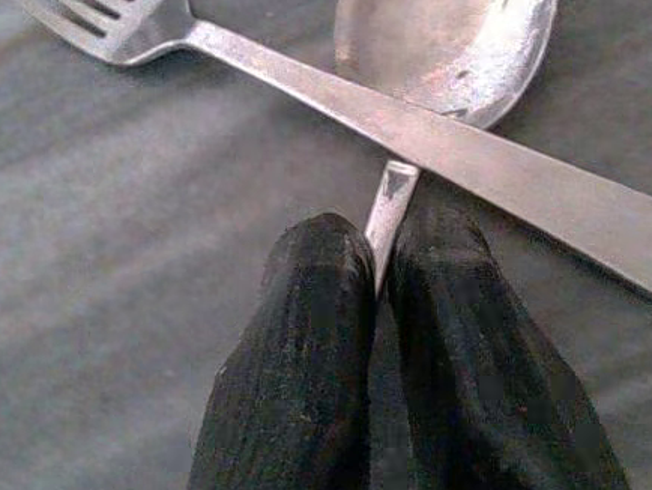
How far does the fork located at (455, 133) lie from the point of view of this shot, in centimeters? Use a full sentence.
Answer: Along the camera's viewing axis, the fork located at (455, 133) is 10.7 cm out.
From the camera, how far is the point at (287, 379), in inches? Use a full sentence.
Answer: In camera coordinates, the point at (287, 379) has a depth of 2.5 in.
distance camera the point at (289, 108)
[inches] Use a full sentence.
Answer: Relative to the camera, the point at (289, 108) sits at a depth of 4.5 in.
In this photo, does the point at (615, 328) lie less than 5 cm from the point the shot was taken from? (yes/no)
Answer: no
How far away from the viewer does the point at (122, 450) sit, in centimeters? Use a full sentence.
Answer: The point at (122, 450) sits 10.0 cm from the camera.
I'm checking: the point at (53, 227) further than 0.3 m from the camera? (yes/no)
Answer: no
